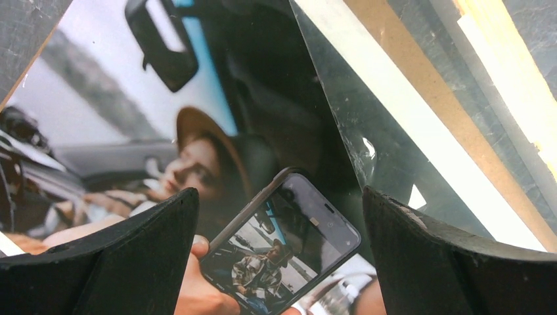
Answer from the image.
From the viewpoint of this photo, point column 184, row 184 is 18 centimetres away.
From the viewpoint of this photo, point column 288, row 49 is 15 centimetres away.
From the viewpoint of this photo, point column 341, row 102 is 15 centimetres away.
From the viewpoint of this photo, point column 510, row 25 is 12 centimetres away.
From the viewpoint of this photo, point column 388, row 98 is 15 centimetres away.
From the viewpoint of this photo, point column 294, row 248 is 19 centimetres away.
In this image, the depth of point column 297, row 252 is roughly 19 centimetres.
